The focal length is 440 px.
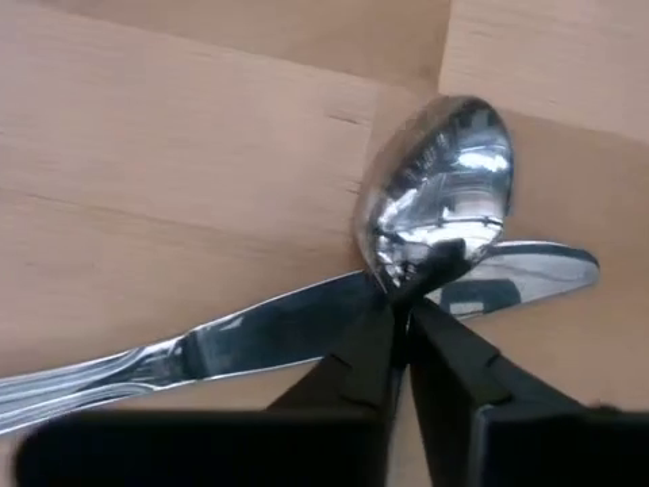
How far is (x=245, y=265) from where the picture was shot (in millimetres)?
101

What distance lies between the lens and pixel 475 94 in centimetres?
10.4

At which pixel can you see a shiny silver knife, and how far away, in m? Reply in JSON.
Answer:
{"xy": [256, 337], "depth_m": 0.100}

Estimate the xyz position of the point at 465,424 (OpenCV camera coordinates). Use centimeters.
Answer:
(2.1, 2.6, 6.2)

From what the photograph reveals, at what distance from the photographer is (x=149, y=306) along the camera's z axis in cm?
10.1

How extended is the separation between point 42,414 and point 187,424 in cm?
8.3

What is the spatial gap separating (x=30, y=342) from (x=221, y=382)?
42 mm

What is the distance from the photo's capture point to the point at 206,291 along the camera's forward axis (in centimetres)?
10.1

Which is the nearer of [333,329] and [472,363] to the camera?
[472,363]

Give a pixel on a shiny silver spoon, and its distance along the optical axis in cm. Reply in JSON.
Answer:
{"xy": [440, 171], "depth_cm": 9.1}

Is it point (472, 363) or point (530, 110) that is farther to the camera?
point (530, 110)

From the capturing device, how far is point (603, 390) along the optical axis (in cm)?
10.0

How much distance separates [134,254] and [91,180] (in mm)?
19

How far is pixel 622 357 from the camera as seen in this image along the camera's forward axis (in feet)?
0.33

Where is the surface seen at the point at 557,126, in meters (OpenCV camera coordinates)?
(0.058, -0.029, 0.104)

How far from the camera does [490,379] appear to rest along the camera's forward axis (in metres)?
0.06

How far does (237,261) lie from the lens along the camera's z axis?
0.10m

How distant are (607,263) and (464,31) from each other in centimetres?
6.7
